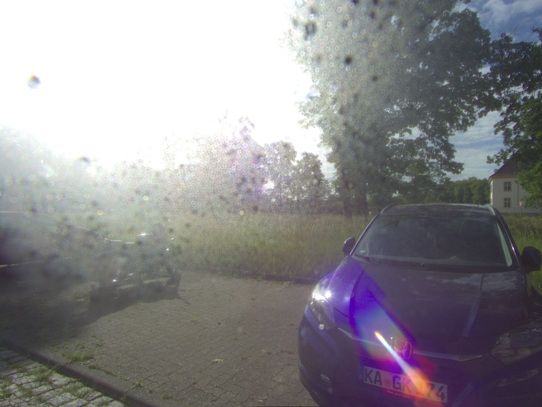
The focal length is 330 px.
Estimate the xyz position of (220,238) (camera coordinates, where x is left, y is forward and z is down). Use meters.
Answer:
(1.35, 9.05, 0.91)

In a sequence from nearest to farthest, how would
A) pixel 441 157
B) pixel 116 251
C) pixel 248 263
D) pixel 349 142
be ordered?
pixel 116 251 → pixel 248 263 → pixel 349 142 → pixel 441 157

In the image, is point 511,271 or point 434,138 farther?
point 434,138

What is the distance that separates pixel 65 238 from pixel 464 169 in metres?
26.1

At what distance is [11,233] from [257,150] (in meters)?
49.5

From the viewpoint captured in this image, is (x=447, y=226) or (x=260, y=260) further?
(x=260, y=260)

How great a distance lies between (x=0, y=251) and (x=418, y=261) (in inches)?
365

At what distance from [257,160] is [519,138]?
38486mm

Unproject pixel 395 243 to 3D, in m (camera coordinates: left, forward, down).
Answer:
(-1.87, 4.90, 0.58)

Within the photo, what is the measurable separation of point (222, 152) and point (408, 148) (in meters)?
34.9

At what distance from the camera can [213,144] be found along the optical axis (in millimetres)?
58876

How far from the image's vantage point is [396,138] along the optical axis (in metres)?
29.8

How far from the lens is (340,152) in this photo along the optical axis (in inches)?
851

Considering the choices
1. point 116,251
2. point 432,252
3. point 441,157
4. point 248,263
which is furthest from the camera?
point 441,157

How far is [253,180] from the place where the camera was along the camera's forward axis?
57.4 m

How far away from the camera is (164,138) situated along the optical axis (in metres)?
51.4

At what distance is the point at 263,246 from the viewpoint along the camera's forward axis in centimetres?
837

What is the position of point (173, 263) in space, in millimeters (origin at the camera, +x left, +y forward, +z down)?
(2254, 7811, 1335)

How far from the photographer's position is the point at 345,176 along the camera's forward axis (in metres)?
21.9

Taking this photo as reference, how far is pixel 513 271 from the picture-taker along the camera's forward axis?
3.33 metres

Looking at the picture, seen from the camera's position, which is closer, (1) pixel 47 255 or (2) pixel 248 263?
(2) pixel 248 263

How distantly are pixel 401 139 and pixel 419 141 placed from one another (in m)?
4.46

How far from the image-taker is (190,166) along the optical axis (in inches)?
2833
